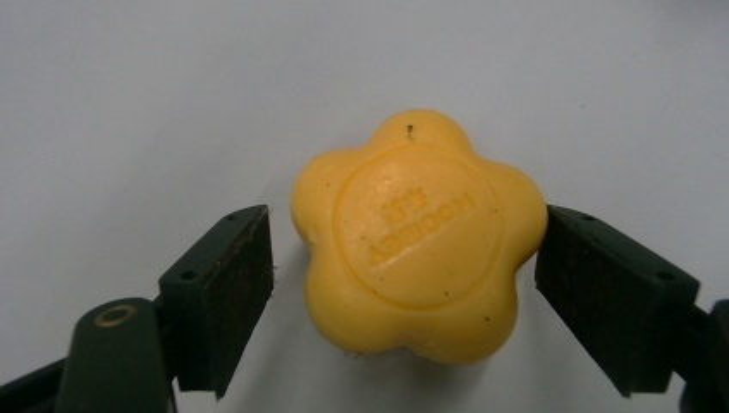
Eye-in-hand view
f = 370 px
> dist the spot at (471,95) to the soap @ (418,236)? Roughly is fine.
7 centimeters
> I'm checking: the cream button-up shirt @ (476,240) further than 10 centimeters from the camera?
not found
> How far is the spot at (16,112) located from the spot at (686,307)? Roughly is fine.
21 centimeters
